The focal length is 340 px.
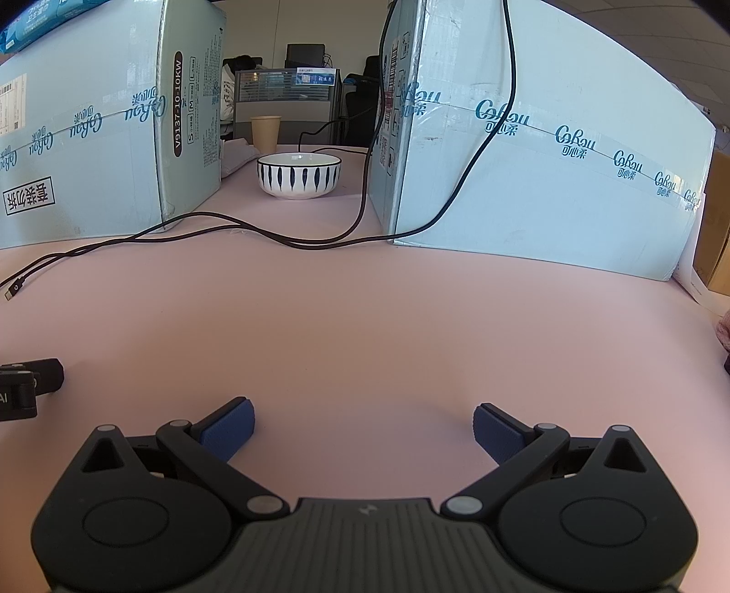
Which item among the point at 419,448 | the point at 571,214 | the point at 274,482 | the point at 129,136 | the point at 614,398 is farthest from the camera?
the point at 571,214

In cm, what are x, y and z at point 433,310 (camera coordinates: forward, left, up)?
(23.9, -4.6, 1.0)

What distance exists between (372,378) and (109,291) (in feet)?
0.723

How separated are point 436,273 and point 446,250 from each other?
56 mm

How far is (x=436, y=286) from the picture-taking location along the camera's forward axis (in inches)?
10.55

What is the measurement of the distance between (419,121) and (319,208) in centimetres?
17.7

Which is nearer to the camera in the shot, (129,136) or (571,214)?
(129,136)

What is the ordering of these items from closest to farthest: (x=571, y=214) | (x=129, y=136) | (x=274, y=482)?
1. (x=274, y=482)
2. (x=129, y=136)
3. (x=571, y=214)

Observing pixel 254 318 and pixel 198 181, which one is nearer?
pixel 254 318

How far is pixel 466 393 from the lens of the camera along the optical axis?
0.177 metres

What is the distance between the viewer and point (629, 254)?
1.144 feet

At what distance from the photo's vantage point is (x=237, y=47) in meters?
2.362

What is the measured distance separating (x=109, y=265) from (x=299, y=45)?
3.417 metres

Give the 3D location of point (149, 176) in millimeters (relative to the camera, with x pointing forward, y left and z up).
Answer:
(267, 217, 148)

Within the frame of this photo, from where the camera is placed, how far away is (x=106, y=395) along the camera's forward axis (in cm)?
14.3

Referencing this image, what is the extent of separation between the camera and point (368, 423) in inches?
6.13

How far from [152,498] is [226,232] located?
0.310m

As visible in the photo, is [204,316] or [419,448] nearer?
[419,448]

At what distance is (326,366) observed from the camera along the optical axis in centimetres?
18.4

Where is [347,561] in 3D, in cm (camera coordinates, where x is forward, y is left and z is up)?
(4.3, 0.3, -3.6)

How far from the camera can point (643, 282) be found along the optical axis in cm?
36.4

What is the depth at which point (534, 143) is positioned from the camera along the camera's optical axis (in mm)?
262

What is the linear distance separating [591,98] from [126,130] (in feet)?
1.510
